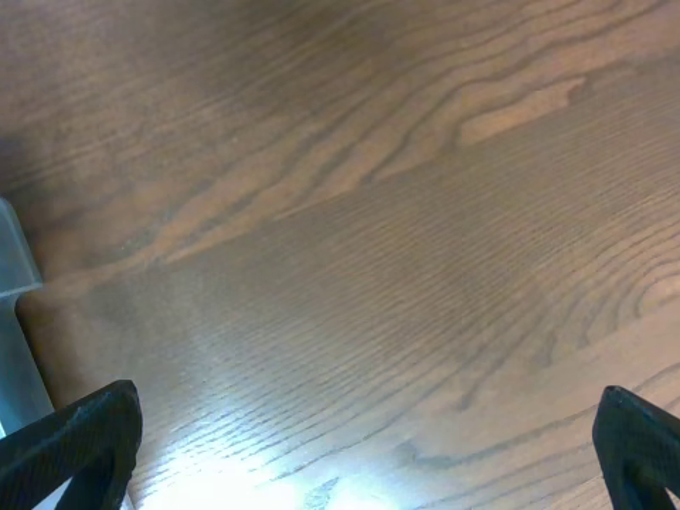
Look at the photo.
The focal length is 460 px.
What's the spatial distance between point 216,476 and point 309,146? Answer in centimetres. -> 23 cm.
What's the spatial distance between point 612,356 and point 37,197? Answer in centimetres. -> 43 cm.
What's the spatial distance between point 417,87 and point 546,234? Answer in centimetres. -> 15 cm.
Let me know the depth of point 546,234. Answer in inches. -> 14 in.
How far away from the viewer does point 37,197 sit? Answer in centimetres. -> 30 cm.
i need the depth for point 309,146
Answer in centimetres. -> 32 cm.
